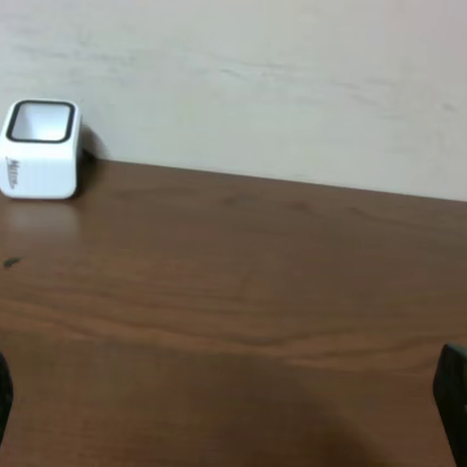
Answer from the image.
> If only the gripper can be moved, which way, left or right, should it go in the camera image to line up with the white barcode scanner?
Left.
> Suppose a grasp at the current spot misses the white barcode scanner. Seen from the camera, which side of the white barcode scanner did the empty grasp land on, left or right?
Right.
